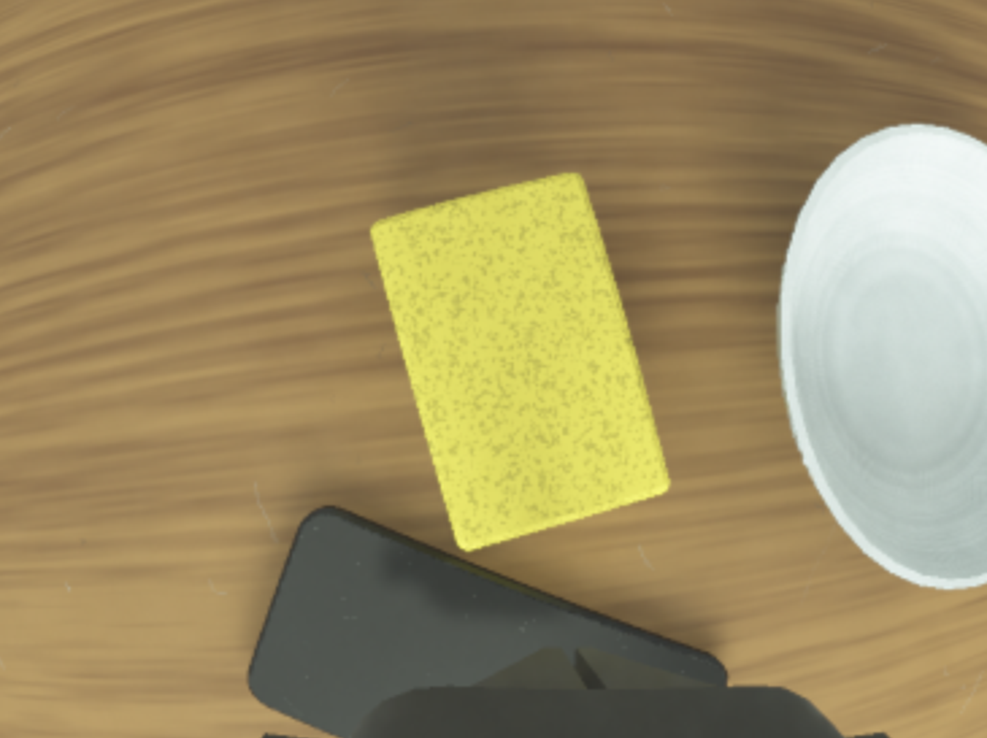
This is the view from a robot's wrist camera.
To line up with the bowl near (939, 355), the gripper must shift right.
Going by the hand-eye camera, the hand must shift toward the sponge up.
Moving straight along its axis, the tool tip reaches the level of the sponge after 13 mm.
